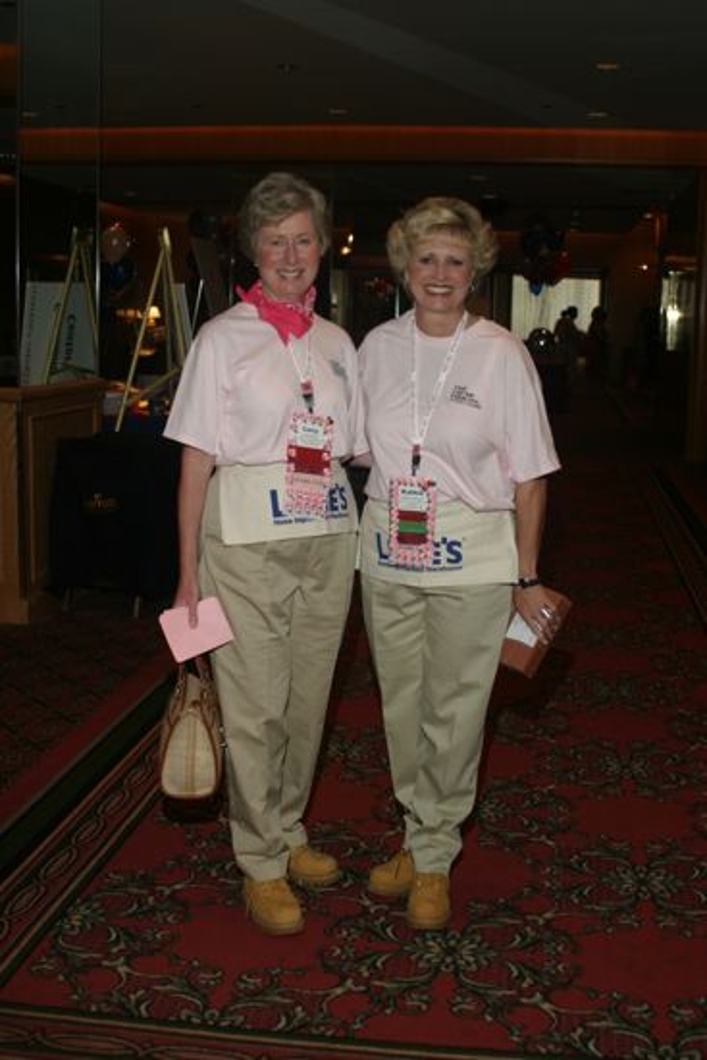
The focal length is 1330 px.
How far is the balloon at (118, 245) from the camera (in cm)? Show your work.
Edges: (116, 221), (116, 264)
True span ≈ 26.0 cm
Apparent span = 264 − 221 = 43 px
Depth = focal length × true span ÷ apparent span = 1330 × 26.0 ÷ 43 = 804.2 cm
